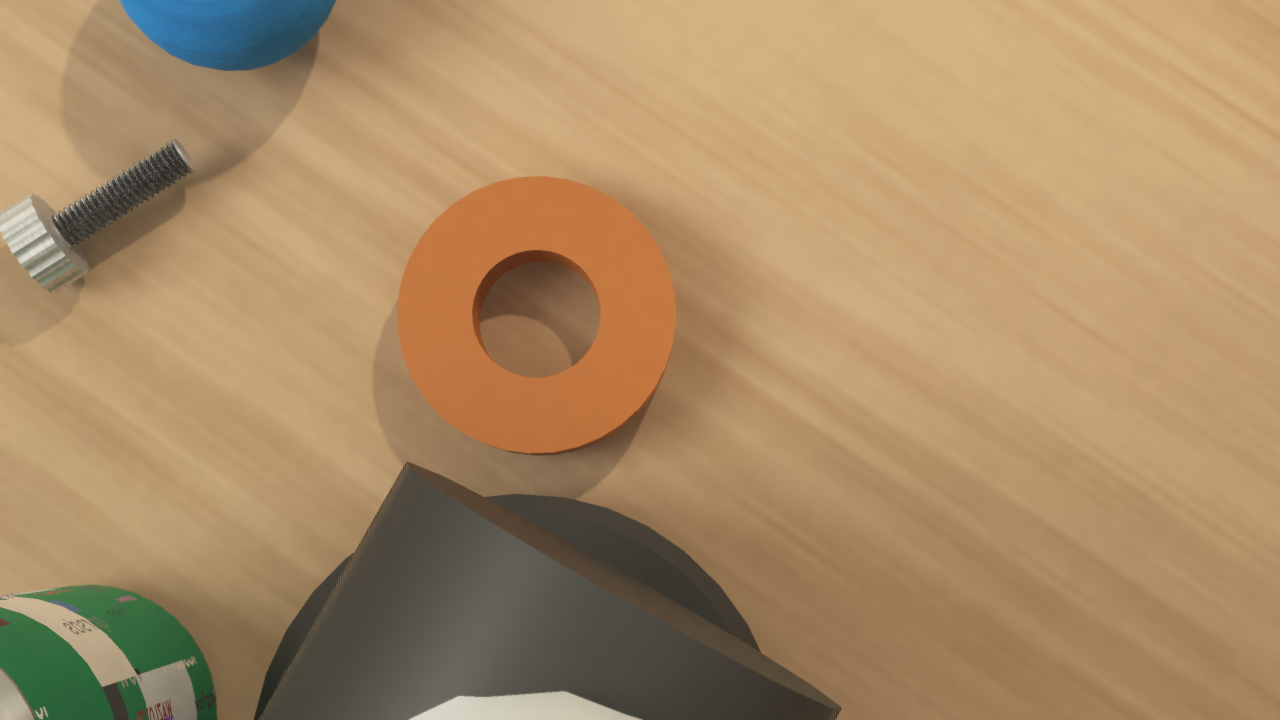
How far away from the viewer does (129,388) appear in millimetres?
412

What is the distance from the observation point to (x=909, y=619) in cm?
40.6

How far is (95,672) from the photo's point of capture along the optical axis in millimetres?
327

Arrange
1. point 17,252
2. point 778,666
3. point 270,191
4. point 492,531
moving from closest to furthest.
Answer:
point 492,531 → point 778,666 → point 17,252 → point 270,191

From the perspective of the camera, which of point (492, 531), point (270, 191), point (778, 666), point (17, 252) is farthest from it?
point (270, 191)

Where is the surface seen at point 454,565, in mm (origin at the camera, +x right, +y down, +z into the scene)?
(-31, 35, 268)

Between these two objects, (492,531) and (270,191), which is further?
(270,191)

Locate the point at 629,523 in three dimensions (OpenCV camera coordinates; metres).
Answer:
(-0.002, 0.039, 0.377)

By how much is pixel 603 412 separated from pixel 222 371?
10.2 centimetres

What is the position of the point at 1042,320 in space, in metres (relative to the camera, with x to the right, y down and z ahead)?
(0.105, -0.010, 0.413)

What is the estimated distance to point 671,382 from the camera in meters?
0.412

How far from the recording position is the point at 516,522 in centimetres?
31.0

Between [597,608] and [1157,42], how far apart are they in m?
0.249

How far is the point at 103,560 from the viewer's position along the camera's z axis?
1.338 feet

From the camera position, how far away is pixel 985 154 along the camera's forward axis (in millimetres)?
417

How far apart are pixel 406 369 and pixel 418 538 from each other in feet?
0.463

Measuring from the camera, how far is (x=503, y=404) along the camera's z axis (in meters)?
0.392

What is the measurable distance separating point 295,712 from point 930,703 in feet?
0.610

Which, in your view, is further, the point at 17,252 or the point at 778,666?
the point at 17,252

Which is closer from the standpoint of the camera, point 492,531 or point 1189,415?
point 492,531

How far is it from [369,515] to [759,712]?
0.169 m

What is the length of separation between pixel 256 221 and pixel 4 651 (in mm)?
151

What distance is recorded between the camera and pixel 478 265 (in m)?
0.395
